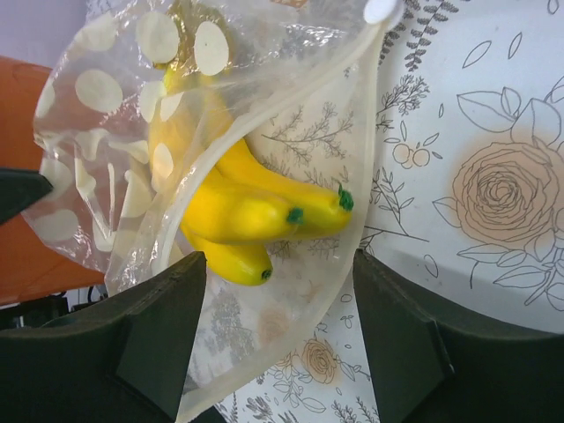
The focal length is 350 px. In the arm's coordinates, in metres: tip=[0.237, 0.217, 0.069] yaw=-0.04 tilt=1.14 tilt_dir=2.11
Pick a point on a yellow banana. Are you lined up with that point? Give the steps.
Yellow banana: pixel (243, 264)
Spot straight below the gripper: (362, 250)
Offset right in the picture ≈ -0.035 m
Offset up in the picture ≈ -0.006 m
Picture right, in the arm's axes = (cos(yaw), sin(yaw)) = (cos(-0.04), sin(-0.04)) = (0.999, -0.040)
Picture up, in the arm's axes = (-sin(yaw), cos(yaw)) = (0.040, 0.999)
Move = offset right * picture right + offset up * picture up = -0.035 * (0.999, -0.040) + (-0.006) * (0.040, 0.999) = (-0.035, -0.005) m
New position = tip + move = (0.237, 0.217) + (-0.035, -0.005) = (0.202, 0.212) m
Length of the move = sqrt((-0.035)^2 + (-0.005)^2) = 0.035 m
Lined up (within 0.02 m)? 0.035 >= 0.02, so no
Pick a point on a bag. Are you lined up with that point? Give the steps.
Bag: pixel (283, 57)
Spot straight below the gripper: (362, 250)
Offset right in the picture ≈ -0.048 m
Offset up in the picture ≈ 0.116 m
Picture right, in the arm's axes = (cos(yaw), sin(yaw)) = (cos(-0.04), sin(-0.04)) = (0.999, -0.040)
Picture up, in the arm's axes = (-sin(yaw), cos(yaw)) = (0.040, 0.999)
Move = offset right * picture right + offset up * picture up = -0.048 * (0.999, -0.040) + 0.116 * (0.040, 0.999) = (-0.043, 0.118) m
New position = tip + move = (0.237, 0.217) + (-0.043, 0.118) = (0.194, 0.335) m
Length of the move = sqrt((-0.043)^2 + 0.118^2) = 0.126 m
Lined up (within 0.02 m)? 0.126 >= 0.02, so no
